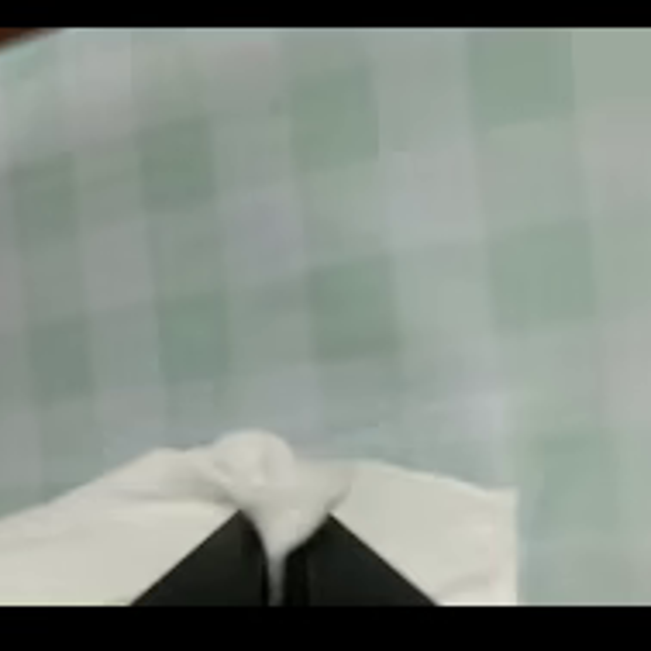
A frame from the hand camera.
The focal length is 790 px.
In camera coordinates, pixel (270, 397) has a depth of 0.353 meters.
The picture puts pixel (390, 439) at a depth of 0.338 meters.
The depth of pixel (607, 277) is 0.316 meters.
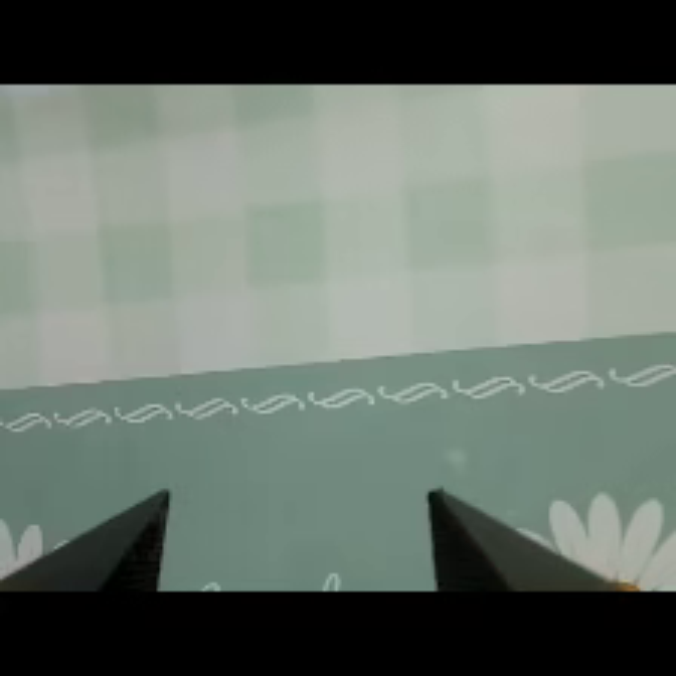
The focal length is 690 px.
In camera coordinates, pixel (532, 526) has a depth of 0.337 meters.
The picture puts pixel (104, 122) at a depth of 0.364 meters.
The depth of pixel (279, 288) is 0.354 meters.
